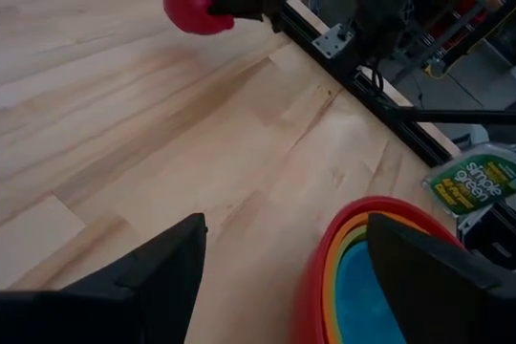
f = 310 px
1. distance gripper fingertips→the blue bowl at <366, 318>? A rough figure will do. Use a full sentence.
The blue bowl at <366, 318> lies roughly 26 cm from the fingertips.
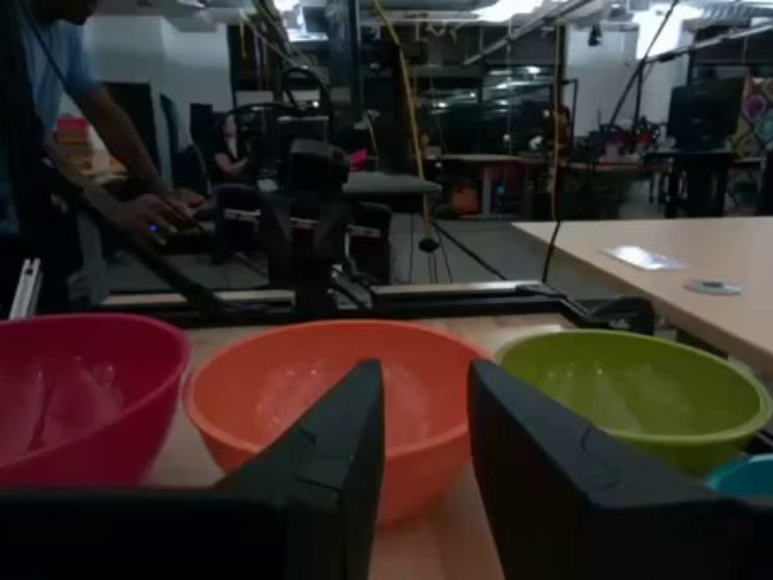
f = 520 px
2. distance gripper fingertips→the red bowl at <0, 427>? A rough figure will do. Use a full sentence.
The red bowl at <0, 427> lies roughly 42 cm from the fingertips.
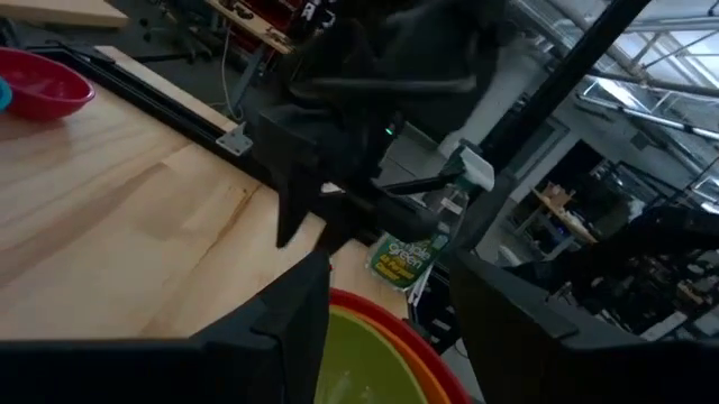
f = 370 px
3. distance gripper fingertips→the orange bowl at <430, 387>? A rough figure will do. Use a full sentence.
The orange bowl at <430, 387> lies roughly 29 cm from the fingertips.
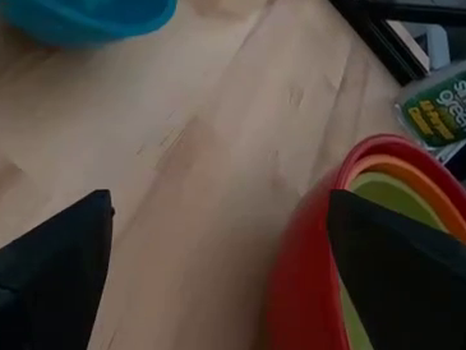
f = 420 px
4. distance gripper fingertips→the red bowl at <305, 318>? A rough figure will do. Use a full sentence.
The red bowl at <305, 318> lies roughly 15 cm from the fingertips.
